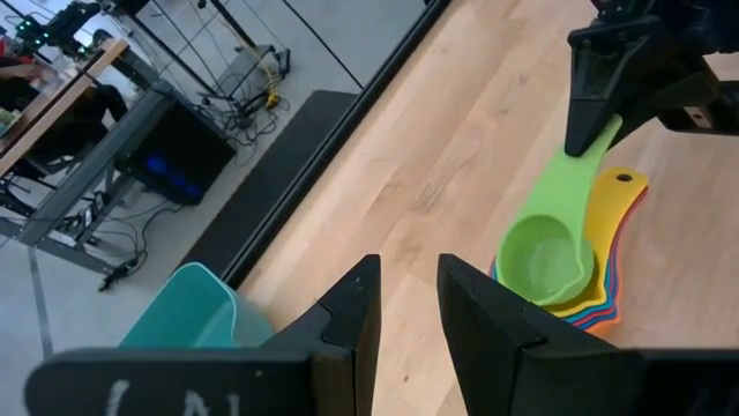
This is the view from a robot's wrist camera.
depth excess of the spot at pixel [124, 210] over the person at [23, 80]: 0.674 m
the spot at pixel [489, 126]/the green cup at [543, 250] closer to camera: The green cup at [543, 250]
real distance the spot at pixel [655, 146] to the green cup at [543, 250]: 0.170 m
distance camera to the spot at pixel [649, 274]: 0.281 m
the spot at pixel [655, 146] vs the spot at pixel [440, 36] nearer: The spot at pixel [655, 146]
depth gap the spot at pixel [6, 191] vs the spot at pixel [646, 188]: 2.174 m
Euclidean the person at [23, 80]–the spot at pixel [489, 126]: 2.964 m
